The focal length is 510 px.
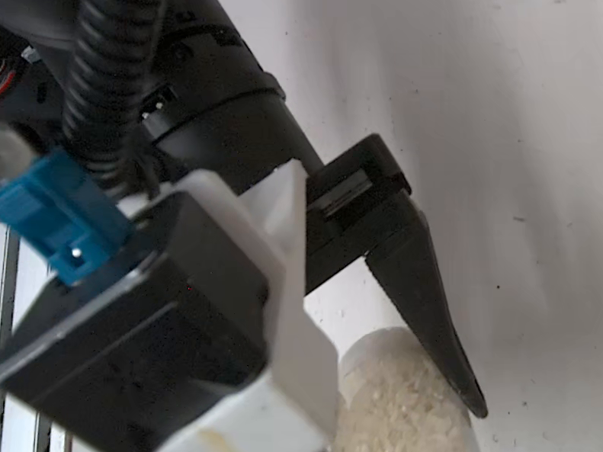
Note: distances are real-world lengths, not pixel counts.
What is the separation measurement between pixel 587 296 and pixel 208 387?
0.26 meters

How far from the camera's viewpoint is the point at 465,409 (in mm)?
180

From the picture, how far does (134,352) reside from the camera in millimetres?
86

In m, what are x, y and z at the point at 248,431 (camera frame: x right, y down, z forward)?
(-0.008, 0.032, 0.092)

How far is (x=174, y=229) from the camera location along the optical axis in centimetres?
9.0

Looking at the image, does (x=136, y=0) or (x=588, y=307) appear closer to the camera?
(x=136, y=0)

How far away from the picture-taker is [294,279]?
114 millimetres

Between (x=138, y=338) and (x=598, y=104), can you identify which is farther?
(x=598, y=104)

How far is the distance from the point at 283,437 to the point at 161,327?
0.03 metres

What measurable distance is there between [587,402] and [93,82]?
10.94 inches

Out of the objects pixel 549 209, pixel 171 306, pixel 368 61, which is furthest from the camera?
pixel 368 61

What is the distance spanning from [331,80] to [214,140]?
0.22m

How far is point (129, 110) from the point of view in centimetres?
10.1

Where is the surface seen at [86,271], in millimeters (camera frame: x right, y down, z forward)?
(-31, 7, 93)

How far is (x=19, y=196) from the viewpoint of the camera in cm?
9.2

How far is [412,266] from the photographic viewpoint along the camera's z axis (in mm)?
160

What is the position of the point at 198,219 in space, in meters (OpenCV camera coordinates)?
(-0.016, -0.001, 0.100)

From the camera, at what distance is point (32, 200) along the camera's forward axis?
9.2 cm

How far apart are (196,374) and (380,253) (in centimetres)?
8.3

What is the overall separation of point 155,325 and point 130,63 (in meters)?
0.04

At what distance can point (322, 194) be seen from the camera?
164 mm

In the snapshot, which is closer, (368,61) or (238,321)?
(238,321)

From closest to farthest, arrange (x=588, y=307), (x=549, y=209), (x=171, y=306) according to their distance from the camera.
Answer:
(x=171, y=306)
(x=588, y=307)
(x=549, y=209)
